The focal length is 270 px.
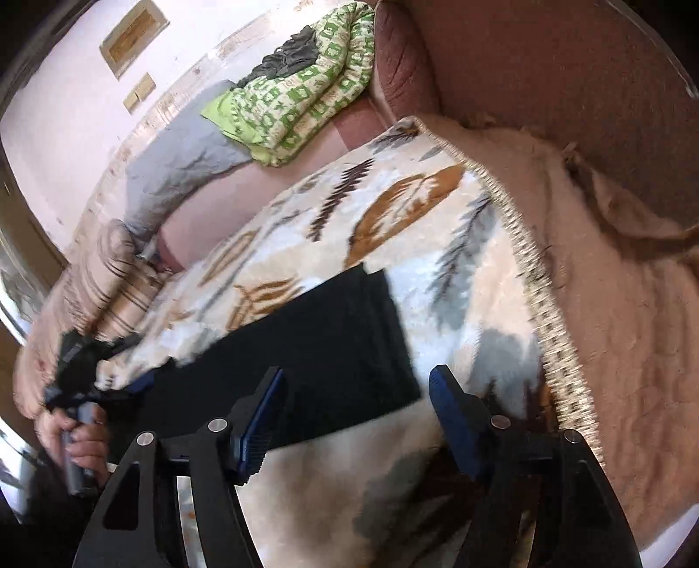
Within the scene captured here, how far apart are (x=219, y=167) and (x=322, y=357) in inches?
25.81

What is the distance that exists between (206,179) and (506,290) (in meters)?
0.758

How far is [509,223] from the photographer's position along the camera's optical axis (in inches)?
6.51

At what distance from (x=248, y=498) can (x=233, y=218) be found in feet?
2.262

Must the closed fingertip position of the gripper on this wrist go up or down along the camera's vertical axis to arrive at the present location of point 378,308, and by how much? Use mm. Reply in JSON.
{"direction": "up", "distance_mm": 32}

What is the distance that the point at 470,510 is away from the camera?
3.09 inches

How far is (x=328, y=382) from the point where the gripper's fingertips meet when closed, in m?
0.034

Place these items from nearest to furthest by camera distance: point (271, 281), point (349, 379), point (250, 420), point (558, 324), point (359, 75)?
point (250, 420)
point (558, 324)
point (349, 379)
point (271, 281)
point (359, 75)

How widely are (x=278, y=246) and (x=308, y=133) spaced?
1.193ft

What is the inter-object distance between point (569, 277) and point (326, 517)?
0.581 feet

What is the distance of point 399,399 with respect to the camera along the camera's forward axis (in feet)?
0.418

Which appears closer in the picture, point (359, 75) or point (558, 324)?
point (558, 324)

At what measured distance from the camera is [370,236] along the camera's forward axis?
25.8cm

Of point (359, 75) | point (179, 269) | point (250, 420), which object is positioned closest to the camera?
point (250, 420)

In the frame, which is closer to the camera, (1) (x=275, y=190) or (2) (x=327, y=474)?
(2) (x=327, y=474)

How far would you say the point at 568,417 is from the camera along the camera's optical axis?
0.251ft

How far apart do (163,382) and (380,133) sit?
2.161 ft

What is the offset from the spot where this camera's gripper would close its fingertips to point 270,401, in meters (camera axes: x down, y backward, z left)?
(0.001, 0.038, 0.033)

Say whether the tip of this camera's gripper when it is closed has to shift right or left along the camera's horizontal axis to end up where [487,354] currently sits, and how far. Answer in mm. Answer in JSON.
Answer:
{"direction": "right", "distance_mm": 63}

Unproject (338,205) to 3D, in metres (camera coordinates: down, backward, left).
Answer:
(-0.131, -0.353, 0.024)

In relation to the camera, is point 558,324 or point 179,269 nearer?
point 558,324

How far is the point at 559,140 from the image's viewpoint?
0.203 metres

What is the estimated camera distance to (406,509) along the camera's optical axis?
0.090m

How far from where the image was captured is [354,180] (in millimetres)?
392

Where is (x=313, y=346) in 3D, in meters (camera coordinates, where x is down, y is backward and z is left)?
(0.031, -0.180, 0.029)

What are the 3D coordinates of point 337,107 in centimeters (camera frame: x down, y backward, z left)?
(-43.6, -49.2, 4.3)

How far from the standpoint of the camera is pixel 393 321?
0.165 metres
